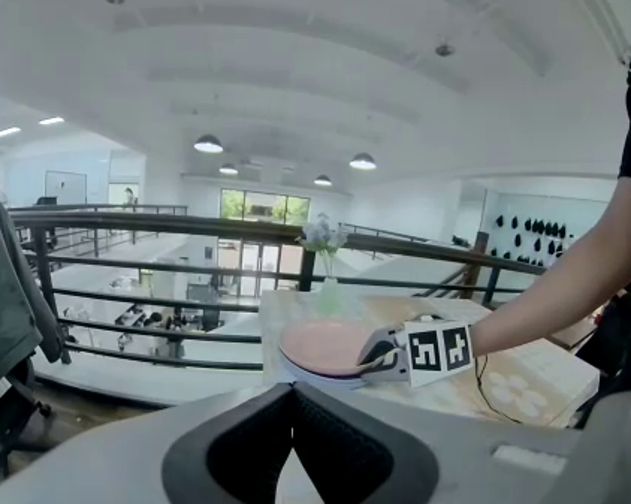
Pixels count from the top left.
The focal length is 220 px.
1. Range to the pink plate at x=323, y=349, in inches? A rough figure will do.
approximately 21 in
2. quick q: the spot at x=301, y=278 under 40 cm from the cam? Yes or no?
no
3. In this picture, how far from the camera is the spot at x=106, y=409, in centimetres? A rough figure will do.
approximately 74 cm
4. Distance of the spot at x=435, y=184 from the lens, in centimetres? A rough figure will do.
approximately 407 cm
